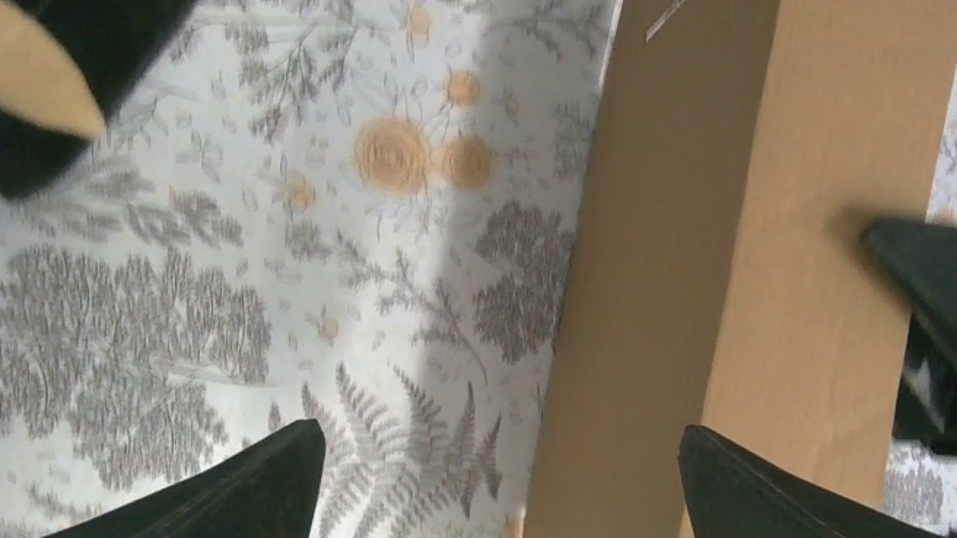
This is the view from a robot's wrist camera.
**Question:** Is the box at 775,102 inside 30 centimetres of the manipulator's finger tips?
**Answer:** yes

